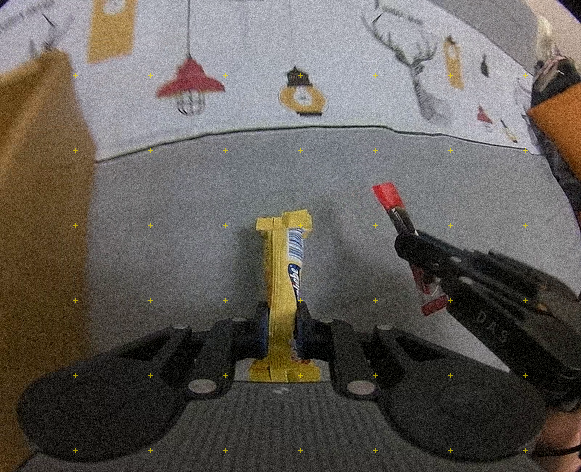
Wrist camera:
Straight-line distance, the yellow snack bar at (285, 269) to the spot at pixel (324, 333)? 6.3 cm or so.
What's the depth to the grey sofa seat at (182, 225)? That's 21.8 cm.
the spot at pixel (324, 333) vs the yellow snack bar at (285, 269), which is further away The yellow snack bar at (285, 269) sits farther back.
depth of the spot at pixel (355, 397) It's roughly 5.4 cm from the lens.
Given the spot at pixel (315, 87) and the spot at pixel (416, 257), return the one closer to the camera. The spot at pixel (416, 257), it seems.
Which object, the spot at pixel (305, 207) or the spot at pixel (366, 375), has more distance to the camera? The spot at pixel (305, 207) is deeper.
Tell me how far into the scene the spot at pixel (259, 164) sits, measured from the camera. It's about 26.0 cm away.
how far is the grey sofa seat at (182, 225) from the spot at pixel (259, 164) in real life I'd say 9.8 cm.
